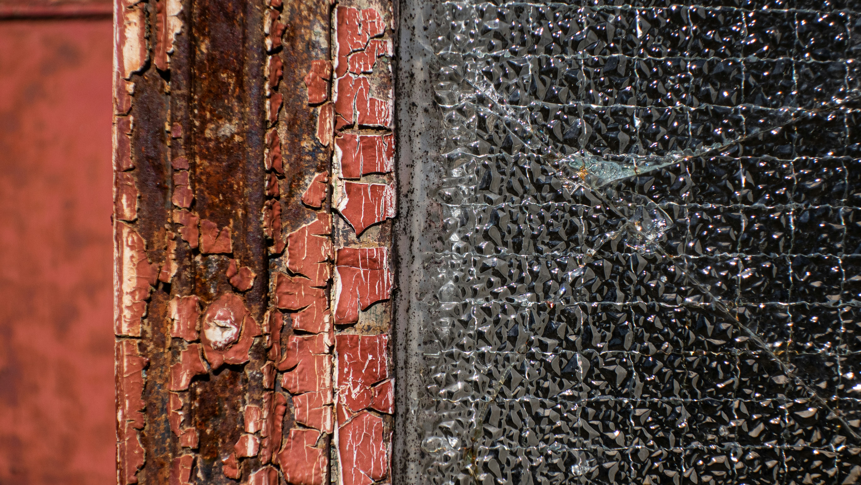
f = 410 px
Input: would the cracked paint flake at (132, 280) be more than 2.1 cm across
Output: no
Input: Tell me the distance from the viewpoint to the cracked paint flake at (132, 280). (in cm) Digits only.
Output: 10.7
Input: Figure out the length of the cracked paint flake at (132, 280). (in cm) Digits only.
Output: 2.8
